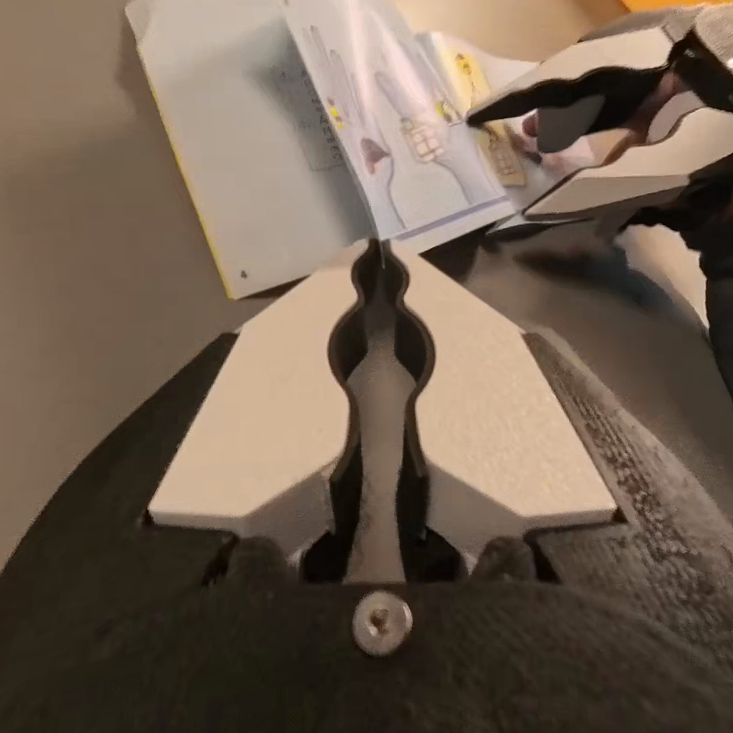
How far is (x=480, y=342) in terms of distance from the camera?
93mm

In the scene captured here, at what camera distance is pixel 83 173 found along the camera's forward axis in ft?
0.421

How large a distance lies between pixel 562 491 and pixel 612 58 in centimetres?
21.9

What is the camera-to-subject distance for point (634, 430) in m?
0.077

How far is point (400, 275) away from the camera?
118mm

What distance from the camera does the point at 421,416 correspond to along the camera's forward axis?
8.0 centimetres

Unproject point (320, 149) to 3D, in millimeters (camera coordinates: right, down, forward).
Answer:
(-17, -82, 170)

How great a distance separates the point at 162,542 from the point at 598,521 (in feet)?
0.185

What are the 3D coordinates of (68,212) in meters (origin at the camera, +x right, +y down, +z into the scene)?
(-0.077, -0.041, 0.125)

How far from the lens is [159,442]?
0.256 ft

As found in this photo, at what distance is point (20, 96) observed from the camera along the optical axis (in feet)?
0.404

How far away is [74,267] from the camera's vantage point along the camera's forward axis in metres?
0.124

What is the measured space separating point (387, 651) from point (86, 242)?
0.392 ft

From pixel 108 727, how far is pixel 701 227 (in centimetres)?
33.1

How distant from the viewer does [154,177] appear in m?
0.139

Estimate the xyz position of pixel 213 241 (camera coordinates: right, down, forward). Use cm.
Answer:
(-4.6, -3.9, 14.5)
